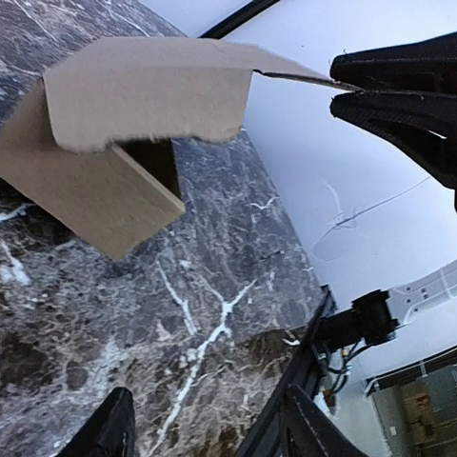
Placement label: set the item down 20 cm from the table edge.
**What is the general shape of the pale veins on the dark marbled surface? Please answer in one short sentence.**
The pale veins are thin, irregular and branching lines.

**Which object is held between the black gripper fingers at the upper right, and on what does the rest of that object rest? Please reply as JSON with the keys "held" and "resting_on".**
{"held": "flap of the cardboard box", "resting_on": "dark marbled surface"}

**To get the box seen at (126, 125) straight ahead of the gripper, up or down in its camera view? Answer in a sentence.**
From the wrist cam's viewpoint, getting the tool on the box seen at (126, 125) means going up.

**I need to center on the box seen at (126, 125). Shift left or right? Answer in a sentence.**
To reach the box seen at (126, 125), the hand has to go left.

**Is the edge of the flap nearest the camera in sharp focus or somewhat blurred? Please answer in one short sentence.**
The edge of the flap nearest the camera is somewhat blurred.

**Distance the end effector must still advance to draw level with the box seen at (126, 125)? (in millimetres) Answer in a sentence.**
Depth-wise, along the approach, the box seen at (126, 125) lies in front of the fingers by 50 mm.

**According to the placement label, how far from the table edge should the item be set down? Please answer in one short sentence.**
The label states that the item should be set down 20 cm from the table edge.

